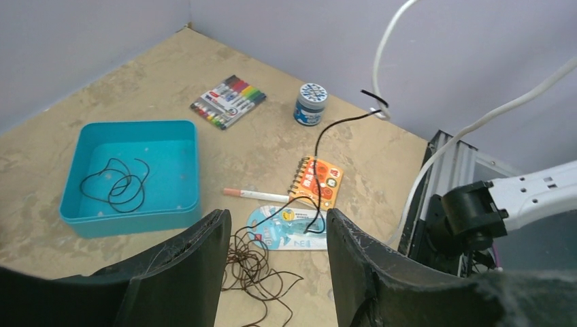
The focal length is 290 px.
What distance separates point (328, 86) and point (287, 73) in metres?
0.119

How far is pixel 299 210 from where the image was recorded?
1.700 ft

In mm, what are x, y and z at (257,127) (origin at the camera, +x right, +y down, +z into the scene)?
(-75, -84, 626)

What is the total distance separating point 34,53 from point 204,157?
1.112 ft

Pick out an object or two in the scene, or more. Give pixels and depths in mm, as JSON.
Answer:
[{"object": "teal bin", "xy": [129, 129], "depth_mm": 517}]

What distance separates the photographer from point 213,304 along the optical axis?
114 millimetres

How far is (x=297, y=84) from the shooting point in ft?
2.408

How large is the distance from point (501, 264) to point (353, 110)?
0.434m

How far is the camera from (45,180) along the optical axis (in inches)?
18.63

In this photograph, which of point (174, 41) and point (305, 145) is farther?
point (174, 41)

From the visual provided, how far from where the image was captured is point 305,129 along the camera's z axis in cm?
64.7

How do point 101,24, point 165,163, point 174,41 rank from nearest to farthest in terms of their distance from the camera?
1. point 165,163
2. point 101,24
3. point 174,41

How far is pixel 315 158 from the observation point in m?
0.590

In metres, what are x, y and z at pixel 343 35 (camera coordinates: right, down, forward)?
(0.113, -0.294, 0.654)

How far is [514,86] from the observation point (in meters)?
0.567

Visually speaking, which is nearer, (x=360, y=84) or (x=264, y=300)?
(x=264, y=300)

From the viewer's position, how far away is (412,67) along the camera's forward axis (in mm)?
633

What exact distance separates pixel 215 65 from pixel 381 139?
1.448 feet
